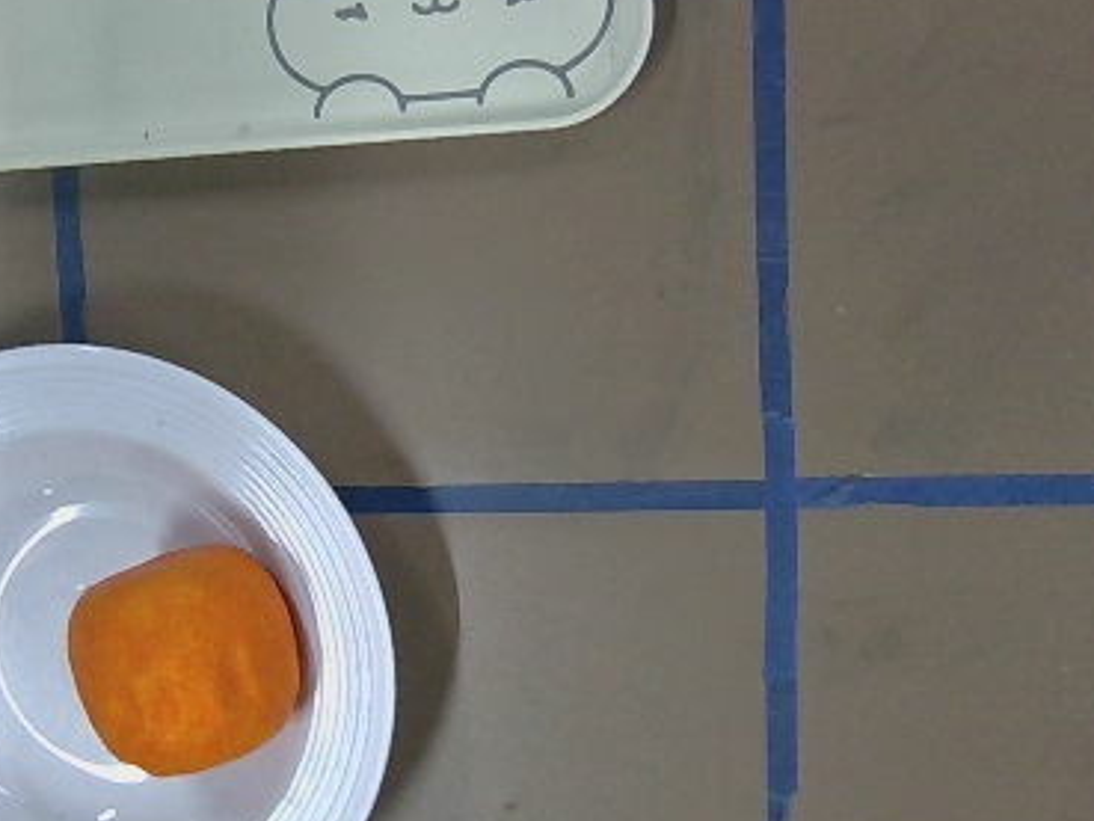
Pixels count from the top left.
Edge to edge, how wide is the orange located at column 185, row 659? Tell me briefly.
Best guess: 7.0 centimetres.

